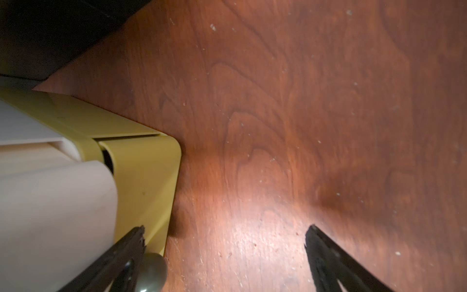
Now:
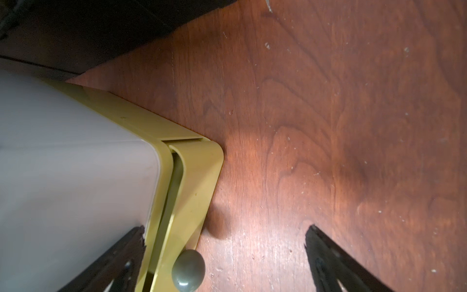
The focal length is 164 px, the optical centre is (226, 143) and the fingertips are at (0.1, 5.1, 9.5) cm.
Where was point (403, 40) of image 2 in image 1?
[345, 2]
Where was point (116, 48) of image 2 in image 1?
[69, 48]
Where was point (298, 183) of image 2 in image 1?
[255, 171]
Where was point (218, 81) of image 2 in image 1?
[170, 71]
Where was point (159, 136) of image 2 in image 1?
[95, 133]
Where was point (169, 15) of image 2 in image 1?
[113, 6]
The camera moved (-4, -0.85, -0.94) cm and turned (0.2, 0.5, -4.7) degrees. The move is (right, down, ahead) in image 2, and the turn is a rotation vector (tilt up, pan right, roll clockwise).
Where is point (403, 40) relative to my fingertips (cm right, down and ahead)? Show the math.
Same point in image 1: (345, 2)
Lens distortion: small
With the camera's turn undone = (345, 2) rotated by (-0.2, -0.5, 4.7) degrees = (353, 14)
Shift in x = 353 − 403 = -50 px
Pixels from centre = 353 − 226 = 127 px
Depth = (focal length × move right − pixels from centre × move ahead) ÷ shift = (164 × (-4) − 127 × (-0.94)) ÷ (-50) = (-656 − (-119.38)) ÷ (-50) = -536.62 ÷ (-50) = 10.7 cm
Right of the camera ≈ 11.6 cm
Down from the camera ≈ -6.3 cm
From the fingertips = (right, down, depth) − fingertips = (11.6, -6.3, 10.7) − (0.1, 5.1, 9.5) = (11.5, -11.4, 1.2) cm
Between the fingers? no
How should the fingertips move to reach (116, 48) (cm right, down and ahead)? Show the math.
Same point in image 1: (69, 48)
Lens distortion: small
With the camera's turn undone = (69, 48) rotated by (-0.2, -0.5, 4.7) degrees = (75, 35)
Shift in x = 75 − 116 = -41 px
Pixels from centre = 75 − 226 = -151 px
Depth = (focal length × move right − pixels from centre × move ahead) ÷ shift = (164 × (-4) − (-151) × (-0.94)) ÷ (-41) = (-656 − 141.94) ÷ (-41) = -797.94 ÷ (-41) = 19.5 cm
Right of the camera ≈ -13.1 cm
Down from the camera ≈ -10.6 cm
From the fingertips = (right, down, depth) − fingertips = (-13.1, -10.6, 19.5) − (0.1, 5.1, 9.5) = (-13.2, -15.7, 10.0) cm
Between the fingers? no
